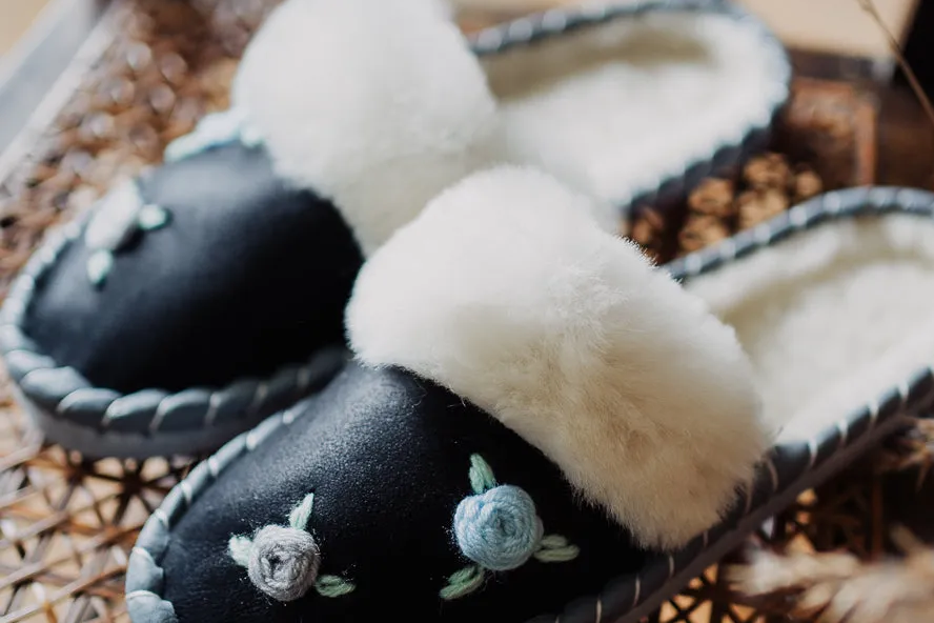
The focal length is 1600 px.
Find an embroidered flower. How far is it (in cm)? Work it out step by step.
Pixel: (499, 533)
Edges: (467, 596), (511, 484)
Size in pixels = √((511 − 467)² + (596 − 484)²) = 120 px
Physical size ≈ 3.2 cm
Depth = focal length × physical size / size in pixels = 1600 × 3.2 / 120 = 42.7 cm
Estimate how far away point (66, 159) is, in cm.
58.5
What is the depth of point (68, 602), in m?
0.47
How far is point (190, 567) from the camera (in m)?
0.44
